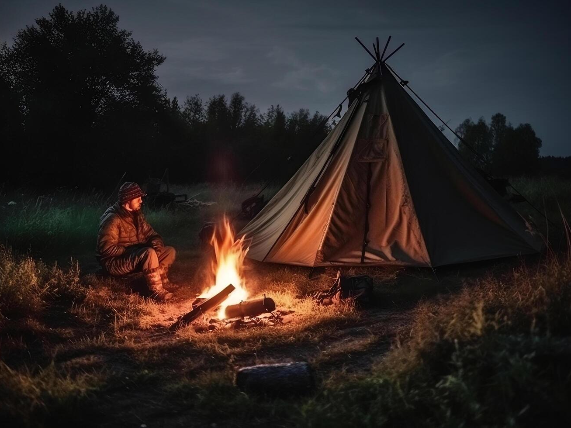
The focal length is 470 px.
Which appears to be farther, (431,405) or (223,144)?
(223,144)

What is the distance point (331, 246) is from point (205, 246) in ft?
7.74

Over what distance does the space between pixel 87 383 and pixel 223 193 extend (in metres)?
11.6

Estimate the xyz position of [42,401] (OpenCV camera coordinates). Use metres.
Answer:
(-1.41, 1.09, 2.68)

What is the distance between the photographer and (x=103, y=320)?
4697 millimetres

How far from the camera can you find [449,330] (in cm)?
307

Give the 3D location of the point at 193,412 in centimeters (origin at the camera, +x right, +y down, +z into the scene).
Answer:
(-56, 121, 283)

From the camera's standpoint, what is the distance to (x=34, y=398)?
2.65 meters

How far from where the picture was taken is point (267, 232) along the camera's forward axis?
693 cm

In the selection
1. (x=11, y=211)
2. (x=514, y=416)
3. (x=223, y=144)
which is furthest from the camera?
(x=223, y=144)

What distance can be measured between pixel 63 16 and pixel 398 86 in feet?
51.4

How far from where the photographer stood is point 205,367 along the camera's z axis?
3.53 metres

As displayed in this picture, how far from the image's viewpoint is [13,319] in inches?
173

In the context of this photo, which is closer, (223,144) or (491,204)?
(491,204)

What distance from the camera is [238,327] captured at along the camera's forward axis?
443 centimetres

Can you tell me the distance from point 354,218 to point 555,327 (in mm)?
3327

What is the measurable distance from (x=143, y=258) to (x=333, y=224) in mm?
2418

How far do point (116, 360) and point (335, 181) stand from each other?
369 centimetres

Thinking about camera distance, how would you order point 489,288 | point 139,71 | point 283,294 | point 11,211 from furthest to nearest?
point 139,71 → point 11,211 → point 283,294 → point 489,288

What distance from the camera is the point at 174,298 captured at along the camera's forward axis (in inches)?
214

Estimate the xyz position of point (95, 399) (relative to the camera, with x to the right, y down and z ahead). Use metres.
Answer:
(-1.21, 1.18, 2.94)

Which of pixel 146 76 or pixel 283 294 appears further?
pixel 146 76

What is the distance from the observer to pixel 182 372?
343cm
